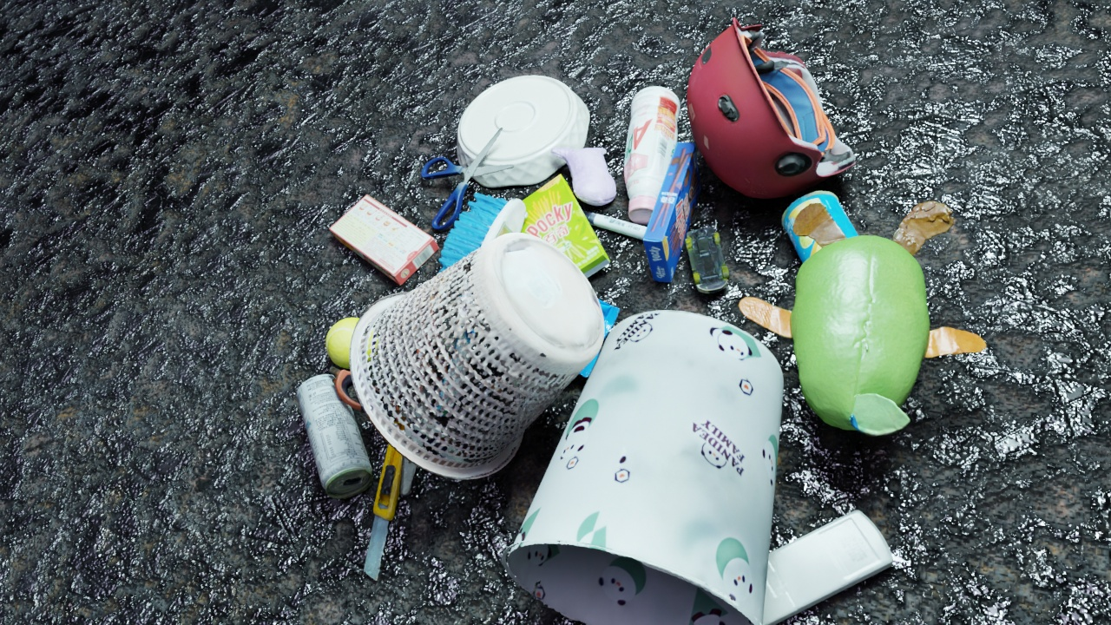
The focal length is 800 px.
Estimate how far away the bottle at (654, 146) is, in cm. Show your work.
Endpoints: (658, 86), (642, 224)
Physical size ≈ 18.5 cm
Size in the image = √((658 - 642)² + (224 - 86)²) = 139 px
Distance = focal length · physical size / size in the image = 800 · 18.5 / 139 = 106.5 cm
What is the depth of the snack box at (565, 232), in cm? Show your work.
Endpoints: (538, 189), (588, 277)
Physical size ≈ 13.2 cm
Size in the image = √((588 - 538)² + (277 - 189)²) = 101 px
Distance = focal length · physical size / size in the image = 800 · 13.2 / 101 = 104.6 cm
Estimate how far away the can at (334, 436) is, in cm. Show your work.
Endpoints: (317, 375), (352, 496)
Physical size ≈ 14.9 cm
Size in the image = √((352 - 317)² + (496 - 375)²) = 126 px
Distance = focal length · physical size / size in the image = 800 · 14.9 / 126 = 94.6 cm
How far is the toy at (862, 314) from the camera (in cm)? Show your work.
Endpoints: (814, 193), (891, 433)
Physical size ≈ 24.4 cm
Size in the image = √((891 - 814)² + (433 - 193)²) = 252 px
Distance = focal length · physical size / size in the image = 800 · 24.4 / 252 = 77.5 cm
